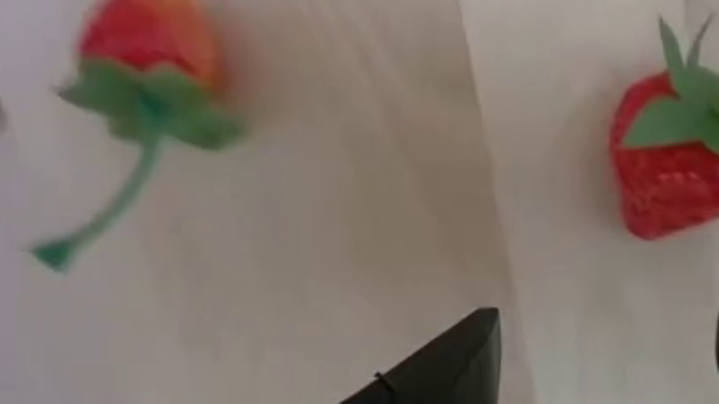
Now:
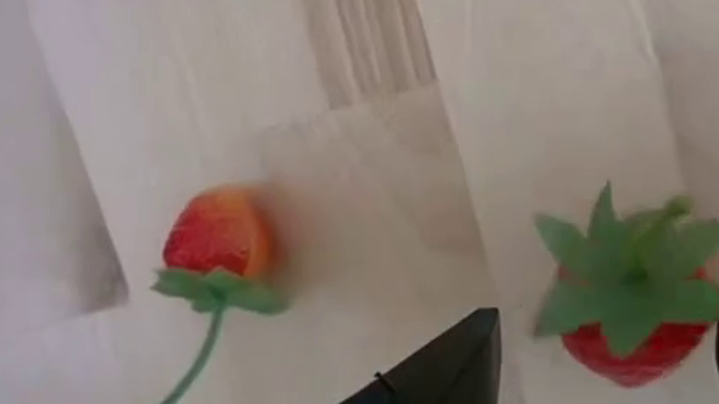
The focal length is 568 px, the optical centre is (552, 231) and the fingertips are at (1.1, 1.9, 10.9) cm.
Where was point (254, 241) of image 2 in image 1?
[202, 49]
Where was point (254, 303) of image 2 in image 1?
[199, 128]
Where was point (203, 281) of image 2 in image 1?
[139, 83]
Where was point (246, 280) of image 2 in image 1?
[200, 87]
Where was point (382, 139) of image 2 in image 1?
out of view
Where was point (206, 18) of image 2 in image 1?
out of view
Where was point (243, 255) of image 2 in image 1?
[192, 60]
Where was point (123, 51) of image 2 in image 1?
out of view
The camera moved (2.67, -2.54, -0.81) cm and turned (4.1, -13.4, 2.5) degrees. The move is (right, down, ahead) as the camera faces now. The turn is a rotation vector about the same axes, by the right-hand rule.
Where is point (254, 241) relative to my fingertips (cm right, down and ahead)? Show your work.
Match in image 1: (202, 49)
Lens distortion: small
Corrected for the turn = (202, 49) rotated by (-4.1, 13.4, -2.5) degrees = (364, 120)
Disparity in y = 120 - 241 = -121 px
Pixels from centre = 120 - 231 = -111 px
Depth = (focal length * move down - pixels from centre * move ahead) / disparity = (568 * (-2.54) - (-111) * (-0.81)) / (-121) = (-1442.72 - 89.91) / (-121) = -1532.63 / (-121) = 12.7 cm
Right of the camera = (x - centre x) * depth / focal length = (254 - 552) * 12.7 / 568 = -6.7 cm
Down from the camera = (y - centre y) * depth / focal length = (241 - 231) * 12.7 / 568 = 0.2 cm
From the fingertips = (right, down, depth) - fingertips = (-6.7, 0.2, 12.7) - (1.1, 1.9, 10.9) = (-7.8, -1.7, 1.8) cm
Would closing now pinch that exact spot? no
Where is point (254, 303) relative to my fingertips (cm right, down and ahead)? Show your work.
Match in image 1: (199, 128)
Lens distortion: small
Corrected for the turn = (199, 128) rotated by (-4.1, 13.4, -2.5) degrees = (362, 189)
Disparity in y = 189 - 303 = -114 px
Pixels from centre = 189 - 231 = -42 px
Depth = (focal length * move down - pixels from centre * move ahead) / disparity = (568 * (-2.54) - (-42) * (-0.81)) / (-114) = (-1442.72 - 34.02) / (-114) = -1476.74 / (-114) = 13.0 cm
Right of the camera = (x - centre x) * depth / focal length = (254 - 552) * 13.0 / 568 = -6.8 cm
Down from the camera = (y - centre y) * depth / focal length = (303 - 231) * 13.0 / 568 = 1.6 cm
From the fingertips = (right, down, depth) - fingertips = (-6.8, 1.6, 13.0) - (1.1, 1.9, 10.9) = (-7.9, -0.3, 2.1) cm
Would closing now pinch that exact spot? no
